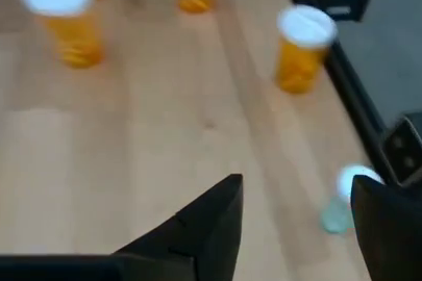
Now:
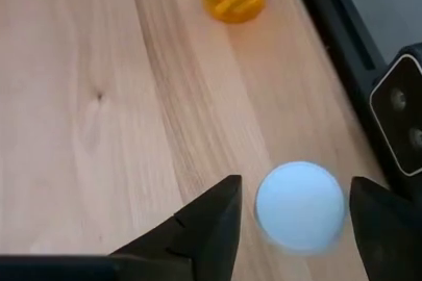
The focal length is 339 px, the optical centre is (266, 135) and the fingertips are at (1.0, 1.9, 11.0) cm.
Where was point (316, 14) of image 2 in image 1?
[344, 96]
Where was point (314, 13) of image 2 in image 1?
[343, 96]
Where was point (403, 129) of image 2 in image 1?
[400, 157]
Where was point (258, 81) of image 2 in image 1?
[309, 129]
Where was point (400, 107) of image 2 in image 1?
[398, 146]
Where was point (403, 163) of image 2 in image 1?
[399, 177]
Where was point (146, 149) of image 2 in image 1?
[241, 159]
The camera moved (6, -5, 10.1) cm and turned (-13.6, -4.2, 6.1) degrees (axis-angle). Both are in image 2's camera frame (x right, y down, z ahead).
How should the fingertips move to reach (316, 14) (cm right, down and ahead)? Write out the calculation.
In image 1: (344, 96)
Lens distortion: small
Without the rotation = (344, 96) rotated by (13.6, 4.2, -6.1) degrees = (367, -1)
Shift in x = 367 − 316 = 51 px
Pixels from centre = 367 − 266 = 101 px
Depth = (focal length × move right − pixels from centre × move ahead) / shift = (339 × 6 − 101 × 10.1) / 51 = (2034 − 1020.1) / 51 = 1013.9 / 51 = 19.9 cm
Right of the camera = (x − centre x) × depth / focal length = (316 − 266) × 19.9 / 339 = 2.9 cm
Down from the camera = (y − centre y) × depth / focal length = (14 − 135) × 19.9 / 339 = -7.1 cm
From the fingertips = (right, down, depth) − fingertips = (2.9, -7.1, 19.9) − (1.0, 1.9, 11.0) = (1.9, -9.0, 8.9) cm
Between the fingers? no
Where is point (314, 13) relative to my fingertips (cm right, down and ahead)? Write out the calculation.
In image 1: (343, 96)
Lens distortion: small
Without the rotation = (343, 96) rotated by (13.6, 4.2, -6.1) degrees = (366, -1)
Shift in x = 366 − 314 = 52 px
Pixels from centre = 366 − 266 = 100 px
Depth = (focal length × move right − pixels from centre × move ahead) / shift = (339 × 6 − 100 × 10.1) / 52 = (2034 − 1010) / 52 = 1024 / 52 = 19.7 cm
Right of the camera = (x − centre x) × depth / focal length = (314 − 266) × 19.7 / 339 = 2.8 cm
Down from the camera = (y − centre y) × depth / focal length = (13 − 135) × 19.7 / 339 = -7.1 cm
From the fingertips = (right, down, depth) − fingertips = (2.8, -7.1, 19.7) − (1.0, 1.9, 11.0) = (1.8, -9.0, 8.7) cm
Between the fingers? no
